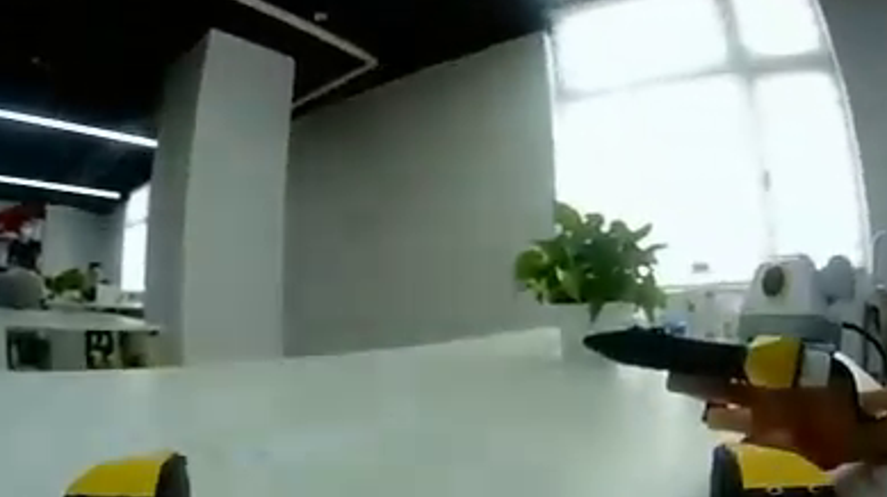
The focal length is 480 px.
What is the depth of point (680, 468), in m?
0.346
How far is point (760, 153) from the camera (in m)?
2.094
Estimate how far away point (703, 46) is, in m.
2.312
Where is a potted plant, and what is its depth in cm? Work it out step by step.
Pixel: (593, 267)
Edge pixels: (540, 301), (649, 234)
Size in pixels = √((649 − 540)² + (301 − 234)²) = 128 px
True size ≈ 30.8 cm
Depth = focal length × true size ÷ size in pixels = 480 × 30.8 ÷ 128 = 115.5 cm
